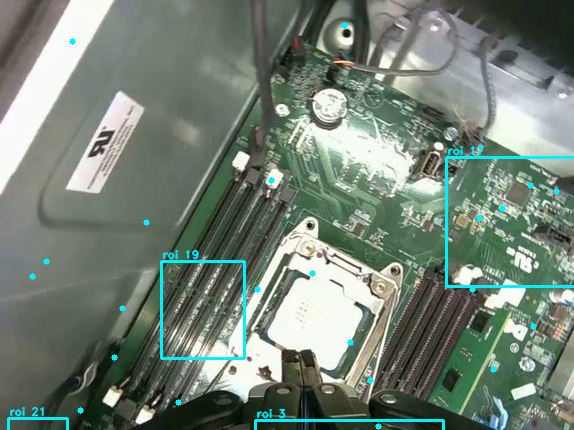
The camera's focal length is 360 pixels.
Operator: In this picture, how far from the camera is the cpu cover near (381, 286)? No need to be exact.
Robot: Its depth is about 8 in.
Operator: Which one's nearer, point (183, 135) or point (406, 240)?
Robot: Point (183, 135) is closer to the camera.
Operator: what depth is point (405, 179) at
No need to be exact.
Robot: 8 in from the camera.
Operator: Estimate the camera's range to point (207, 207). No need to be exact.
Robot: 8 in.
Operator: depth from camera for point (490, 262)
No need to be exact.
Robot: That's 8 in.
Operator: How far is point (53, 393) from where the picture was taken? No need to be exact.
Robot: 6 in, roughly.
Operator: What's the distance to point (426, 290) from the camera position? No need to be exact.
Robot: Roughly 8 in from the viewpoint.
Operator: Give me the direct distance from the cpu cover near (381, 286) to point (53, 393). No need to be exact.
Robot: 7 in
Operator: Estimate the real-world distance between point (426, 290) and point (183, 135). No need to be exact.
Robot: approx 6 in
